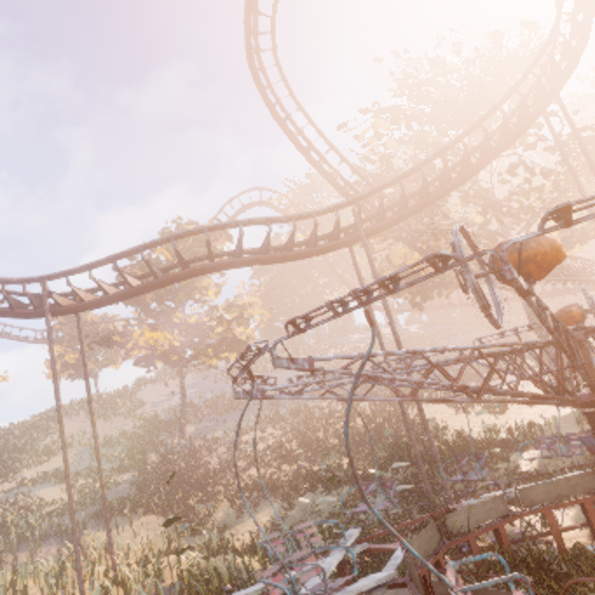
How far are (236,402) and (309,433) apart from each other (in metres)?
18.3

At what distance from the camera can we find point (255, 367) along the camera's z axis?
70.5m

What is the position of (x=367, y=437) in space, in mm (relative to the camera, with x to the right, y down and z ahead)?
(3346, 6938, 29304)

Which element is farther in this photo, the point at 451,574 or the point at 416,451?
the point at 416,451

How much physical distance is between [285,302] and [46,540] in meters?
47.9

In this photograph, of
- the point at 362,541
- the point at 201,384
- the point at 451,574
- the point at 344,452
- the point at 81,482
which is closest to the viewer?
the point at 451,574

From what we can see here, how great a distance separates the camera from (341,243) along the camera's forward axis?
62.6 ft

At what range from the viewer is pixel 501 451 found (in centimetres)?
1996

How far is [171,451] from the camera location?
1537 inches

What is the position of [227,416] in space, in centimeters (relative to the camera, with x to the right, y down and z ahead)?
(-616, 999, 4814)

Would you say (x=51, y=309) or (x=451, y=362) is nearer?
(x=451, y=362)

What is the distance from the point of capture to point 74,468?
4209 centimetres

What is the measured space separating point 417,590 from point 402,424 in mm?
22398

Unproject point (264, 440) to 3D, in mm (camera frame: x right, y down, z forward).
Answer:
(-2398, 9413, 38002)

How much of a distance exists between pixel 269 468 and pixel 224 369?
4583cm

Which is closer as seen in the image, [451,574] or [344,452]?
[451,574]

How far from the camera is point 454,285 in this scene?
107ft

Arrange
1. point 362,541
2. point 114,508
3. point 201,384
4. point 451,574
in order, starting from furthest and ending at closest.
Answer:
1. point 201,384
2. point 114,508
3. point 362,541
4. point 451,574

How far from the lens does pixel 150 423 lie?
4779 cm

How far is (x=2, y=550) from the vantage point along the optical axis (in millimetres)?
24240

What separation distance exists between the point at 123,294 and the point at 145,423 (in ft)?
111

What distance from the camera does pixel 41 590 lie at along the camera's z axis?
17270mm

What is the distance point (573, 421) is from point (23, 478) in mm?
35908
